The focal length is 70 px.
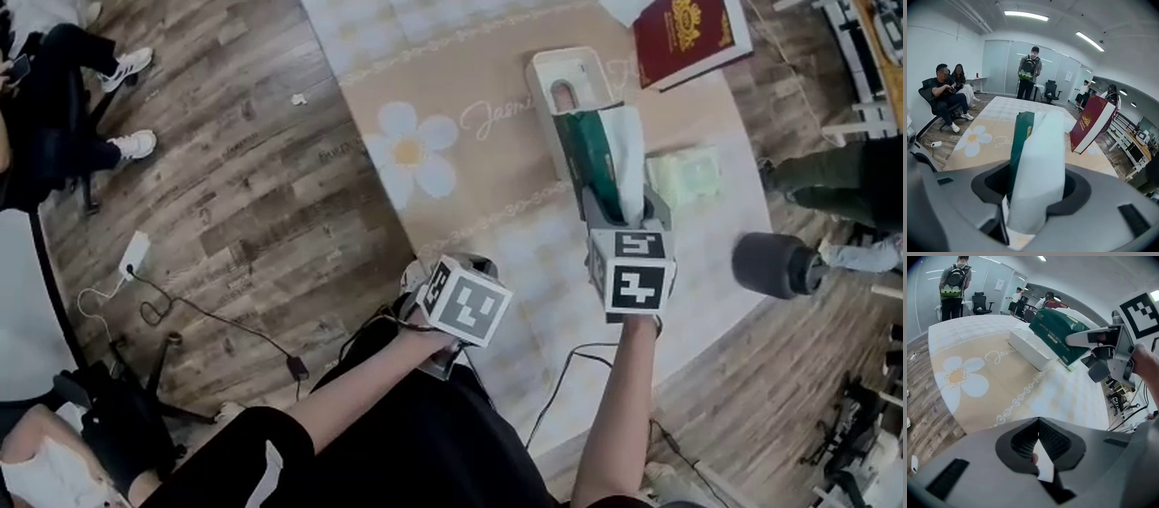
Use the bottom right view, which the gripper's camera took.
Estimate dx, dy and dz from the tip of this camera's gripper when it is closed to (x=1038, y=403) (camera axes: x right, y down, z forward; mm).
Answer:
(-2, 9, 98)

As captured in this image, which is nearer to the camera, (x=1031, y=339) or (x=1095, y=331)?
(x=1095, y=331)

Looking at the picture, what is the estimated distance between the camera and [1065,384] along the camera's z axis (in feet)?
0.998

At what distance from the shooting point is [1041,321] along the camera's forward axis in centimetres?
16.1

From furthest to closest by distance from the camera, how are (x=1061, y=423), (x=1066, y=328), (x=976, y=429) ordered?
(x=1066, y=328) → (x=976, y=429) → (x=1061, y=423)

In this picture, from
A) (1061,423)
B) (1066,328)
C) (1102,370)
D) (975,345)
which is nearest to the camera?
(1061,423)

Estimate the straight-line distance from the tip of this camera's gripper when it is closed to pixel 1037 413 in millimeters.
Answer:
85

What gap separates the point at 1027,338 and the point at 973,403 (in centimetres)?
38.1

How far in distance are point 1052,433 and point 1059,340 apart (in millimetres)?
190

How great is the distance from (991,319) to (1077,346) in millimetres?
673

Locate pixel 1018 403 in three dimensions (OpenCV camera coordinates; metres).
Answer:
(-0.038, 0.054, 0.187)

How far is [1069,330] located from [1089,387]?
40.5 cm

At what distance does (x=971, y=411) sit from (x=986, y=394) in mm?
51

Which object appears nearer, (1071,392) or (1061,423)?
(1061,423)

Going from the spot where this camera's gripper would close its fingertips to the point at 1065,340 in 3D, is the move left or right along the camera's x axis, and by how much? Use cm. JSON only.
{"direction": "right", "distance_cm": 5.8}

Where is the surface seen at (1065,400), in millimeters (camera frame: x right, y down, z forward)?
(117, 68, 252)

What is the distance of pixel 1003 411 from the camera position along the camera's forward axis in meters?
0.162

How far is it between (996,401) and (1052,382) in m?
0.204

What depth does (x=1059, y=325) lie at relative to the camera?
14.3 cm

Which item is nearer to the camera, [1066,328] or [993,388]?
[1066,328]

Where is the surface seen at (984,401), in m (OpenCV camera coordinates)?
(-0.113, 0.045, 0.156)

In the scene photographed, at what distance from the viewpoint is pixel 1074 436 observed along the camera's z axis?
0.050m

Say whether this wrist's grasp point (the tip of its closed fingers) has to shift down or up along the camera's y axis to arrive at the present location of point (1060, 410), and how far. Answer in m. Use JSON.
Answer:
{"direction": "down", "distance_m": 0.039}

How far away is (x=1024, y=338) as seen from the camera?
37.5cm

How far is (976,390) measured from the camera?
16.1cm

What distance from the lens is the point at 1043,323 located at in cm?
16.1

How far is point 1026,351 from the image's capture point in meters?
0.272
